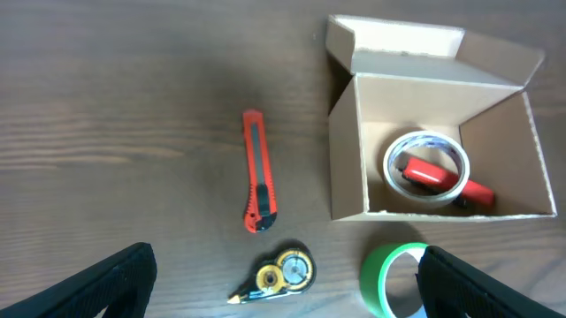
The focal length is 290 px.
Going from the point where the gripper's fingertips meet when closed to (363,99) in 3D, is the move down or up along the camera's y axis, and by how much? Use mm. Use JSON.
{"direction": "up", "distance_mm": 104}

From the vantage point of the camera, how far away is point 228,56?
406mm

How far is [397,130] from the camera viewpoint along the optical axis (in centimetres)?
39.3

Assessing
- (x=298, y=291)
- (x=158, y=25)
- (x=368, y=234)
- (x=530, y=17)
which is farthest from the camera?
(x=530, y=17)

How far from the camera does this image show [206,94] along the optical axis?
38.8cm

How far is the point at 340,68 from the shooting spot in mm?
428

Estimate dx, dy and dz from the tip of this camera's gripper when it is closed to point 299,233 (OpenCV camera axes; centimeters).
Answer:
(1.8, 5.5, 24.9)

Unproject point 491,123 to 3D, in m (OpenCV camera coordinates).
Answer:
(0.250, -0.044, 0.345)

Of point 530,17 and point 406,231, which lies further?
point 530,17

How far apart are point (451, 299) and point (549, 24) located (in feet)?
2.356

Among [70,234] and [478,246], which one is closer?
[70,234]

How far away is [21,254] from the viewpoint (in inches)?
11.87

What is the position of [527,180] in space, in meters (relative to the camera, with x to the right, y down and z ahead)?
(0.255, 0.023, 0.299)

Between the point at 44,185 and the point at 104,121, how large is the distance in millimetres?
99

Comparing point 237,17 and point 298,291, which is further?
point 237,17

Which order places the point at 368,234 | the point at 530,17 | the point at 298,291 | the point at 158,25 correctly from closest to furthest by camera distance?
the point at 298,291 < the point at 368,234 < the point at 158,25 < the point at 530,17

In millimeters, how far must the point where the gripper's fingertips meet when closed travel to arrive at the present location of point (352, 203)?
201

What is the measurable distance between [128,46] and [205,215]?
253 millimetres

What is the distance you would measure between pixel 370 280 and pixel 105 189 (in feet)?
1.051

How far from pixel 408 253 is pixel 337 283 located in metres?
0.098

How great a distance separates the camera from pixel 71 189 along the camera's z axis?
332 millimetres

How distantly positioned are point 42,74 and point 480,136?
563mm

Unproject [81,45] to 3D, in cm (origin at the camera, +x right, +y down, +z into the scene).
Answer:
(-27.1, -15.1, 37.8)

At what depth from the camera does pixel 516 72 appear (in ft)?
1.038

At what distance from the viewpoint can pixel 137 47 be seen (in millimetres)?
387

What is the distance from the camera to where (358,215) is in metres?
0.276

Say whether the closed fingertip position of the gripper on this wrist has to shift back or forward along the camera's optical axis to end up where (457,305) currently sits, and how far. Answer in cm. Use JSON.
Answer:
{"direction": "back", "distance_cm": 1.8}
